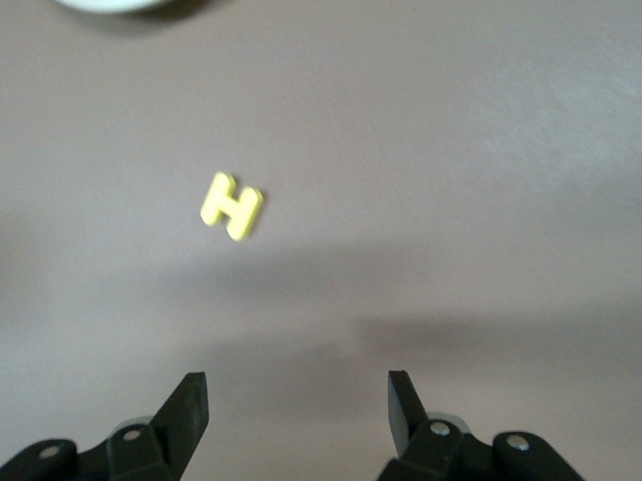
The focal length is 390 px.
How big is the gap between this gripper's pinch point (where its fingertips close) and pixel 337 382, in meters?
0.081

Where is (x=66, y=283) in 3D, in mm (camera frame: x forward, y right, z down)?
(287, -192, 31)

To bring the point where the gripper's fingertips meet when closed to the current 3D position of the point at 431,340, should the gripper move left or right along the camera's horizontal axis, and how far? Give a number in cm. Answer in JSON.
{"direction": "right", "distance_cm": 7.3}

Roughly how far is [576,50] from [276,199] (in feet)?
0.572

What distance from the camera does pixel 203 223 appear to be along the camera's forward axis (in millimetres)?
252

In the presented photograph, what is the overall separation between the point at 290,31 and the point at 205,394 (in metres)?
0.199

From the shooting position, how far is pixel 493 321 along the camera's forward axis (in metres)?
0.211

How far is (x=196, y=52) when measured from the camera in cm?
24.1

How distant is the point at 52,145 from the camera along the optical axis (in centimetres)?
27.8

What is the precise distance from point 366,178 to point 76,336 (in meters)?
0.245

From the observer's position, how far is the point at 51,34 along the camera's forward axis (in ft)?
0.881

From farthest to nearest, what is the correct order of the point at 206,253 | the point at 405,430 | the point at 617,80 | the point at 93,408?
1. the point at 93,408
2. the point at 206,253
3. the point at 617,80
4. the point at 405,430

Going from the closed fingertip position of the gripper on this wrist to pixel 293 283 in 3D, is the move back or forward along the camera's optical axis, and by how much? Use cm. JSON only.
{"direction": "forward", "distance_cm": 7.5}

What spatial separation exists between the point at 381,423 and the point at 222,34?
256 mm

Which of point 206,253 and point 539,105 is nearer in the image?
point 539,105

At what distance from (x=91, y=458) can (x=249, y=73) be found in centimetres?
20.7

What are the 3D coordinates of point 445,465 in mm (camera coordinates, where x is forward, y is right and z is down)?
(93, 30, 54)

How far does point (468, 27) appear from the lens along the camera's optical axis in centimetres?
20.0

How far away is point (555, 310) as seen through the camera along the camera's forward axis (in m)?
0.202

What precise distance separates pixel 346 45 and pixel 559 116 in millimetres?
118

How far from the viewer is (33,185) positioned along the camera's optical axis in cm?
28.6

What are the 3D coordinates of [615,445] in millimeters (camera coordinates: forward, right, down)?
(201, 152, 106)

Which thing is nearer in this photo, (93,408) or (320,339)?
(320,339)

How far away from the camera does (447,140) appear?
8.20 inches

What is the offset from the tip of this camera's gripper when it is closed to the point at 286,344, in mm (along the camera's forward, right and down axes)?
(80, -12, 5)

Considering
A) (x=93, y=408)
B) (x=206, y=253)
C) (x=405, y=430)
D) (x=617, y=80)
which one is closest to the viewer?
(x=405, y=430)

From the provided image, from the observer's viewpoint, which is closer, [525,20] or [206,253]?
[525,20]
